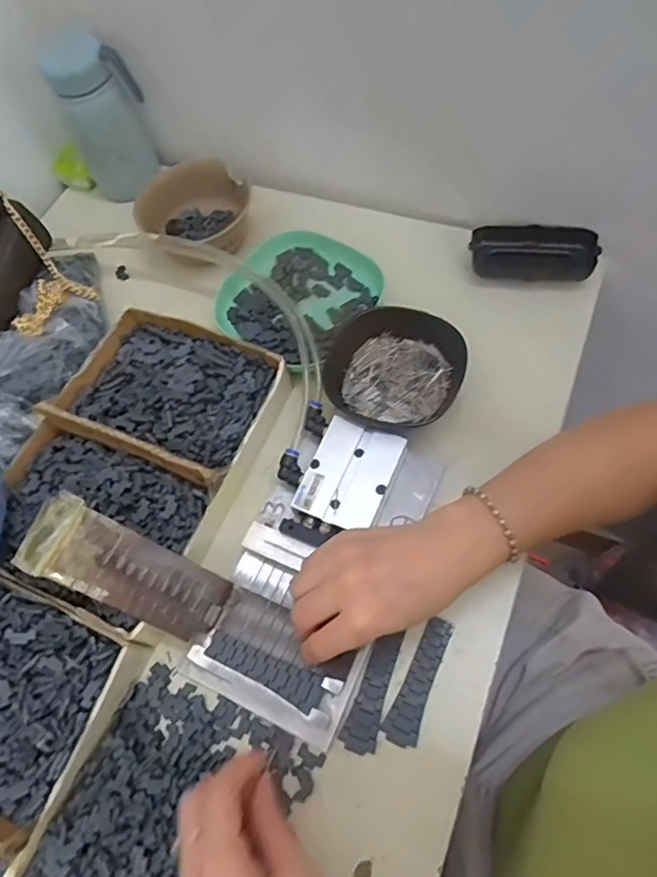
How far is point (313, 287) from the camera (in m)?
0.514
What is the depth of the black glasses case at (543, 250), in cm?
52.1
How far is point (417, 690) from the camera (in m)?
0.383
